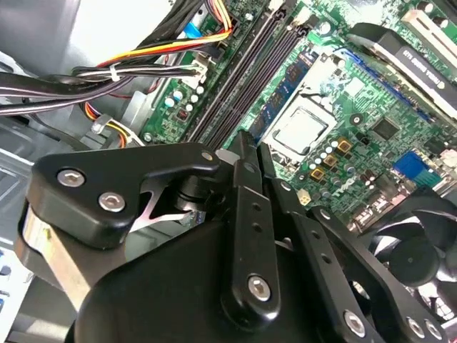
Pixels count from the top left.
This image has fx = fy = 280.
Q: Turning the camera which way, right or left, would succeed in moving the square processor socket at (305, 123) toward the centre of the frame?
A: Right.
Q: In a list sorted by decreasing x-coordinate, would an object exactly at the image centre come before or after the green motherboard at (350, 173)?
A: After.
